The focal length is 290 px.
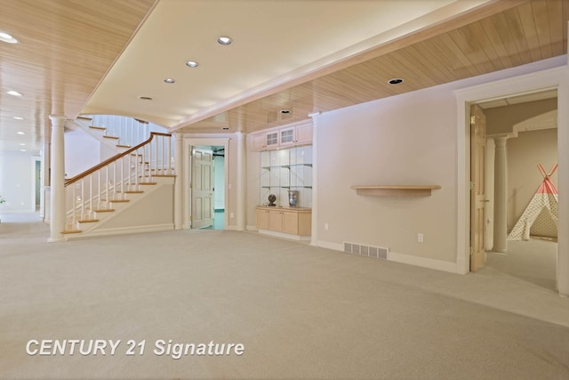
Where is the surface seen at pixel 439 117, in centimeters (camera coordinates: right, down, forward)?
(205, -95, 389)

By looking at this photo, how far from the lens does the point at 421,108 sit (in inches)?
160

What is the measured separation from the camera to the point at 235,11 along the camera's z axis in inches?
109

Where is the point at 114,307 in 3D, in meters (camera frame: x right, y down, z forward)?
(-1.45, 1.00, 2.52)

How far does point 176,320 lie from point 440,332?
197 centimetres

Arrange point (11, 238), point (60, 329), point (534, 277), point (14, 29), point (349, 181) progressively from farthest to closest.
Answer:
1. point (11, 238)
2. point (349, 181)
3. point (534, 277)
4. point (14, 29)
5. point (60, 329)

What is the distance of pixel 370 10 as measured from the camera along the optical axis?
2.76m

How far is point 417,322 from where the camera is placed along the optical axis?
2.29 metres

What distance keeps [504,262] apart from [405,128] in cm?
242

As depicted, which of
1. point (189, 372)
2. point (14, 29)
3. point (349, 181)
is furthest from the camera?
point (349, 181)

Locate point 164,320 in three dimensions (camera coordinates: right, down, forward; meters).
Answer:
(-0.93, 1.01, 2.28)

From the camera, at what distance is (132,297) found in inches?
108

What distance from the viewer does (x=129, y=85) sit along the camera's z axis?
15.7ft

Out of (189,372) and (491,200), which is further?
(491,200)

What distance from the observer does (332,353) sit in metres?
1.85

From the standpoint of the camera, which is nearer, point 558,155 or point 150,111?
point 558,155

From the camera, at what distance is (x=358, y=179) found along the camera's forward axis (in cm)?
477

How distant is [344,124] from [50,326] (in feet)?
14.6

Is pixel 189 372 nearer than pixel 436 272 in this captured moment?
Yes

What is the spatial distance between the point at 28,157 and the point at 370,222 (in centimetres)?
1385

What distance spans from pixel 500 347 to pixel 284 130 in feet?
17.2

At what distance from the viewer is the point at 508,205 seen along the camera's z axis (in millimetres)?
6809

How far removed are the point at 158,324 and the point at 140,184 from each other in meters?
5.40
